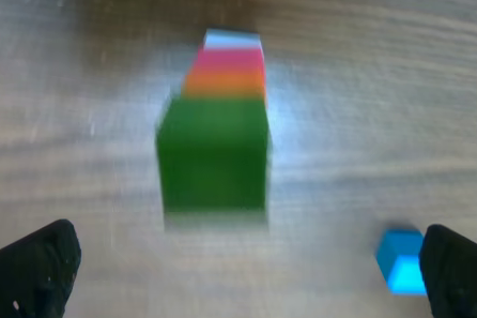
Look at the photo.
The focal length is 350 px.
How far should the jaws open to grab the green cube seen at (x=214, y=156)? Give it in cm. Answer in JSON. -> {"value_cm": 2.5}
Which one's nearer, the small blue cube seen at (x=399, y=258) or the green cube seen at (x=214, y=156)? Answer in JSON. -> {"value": "green cube"}
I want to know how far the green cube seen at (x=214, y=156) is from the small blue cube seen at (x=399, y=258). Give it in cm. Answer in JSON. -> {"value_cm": 17.7}
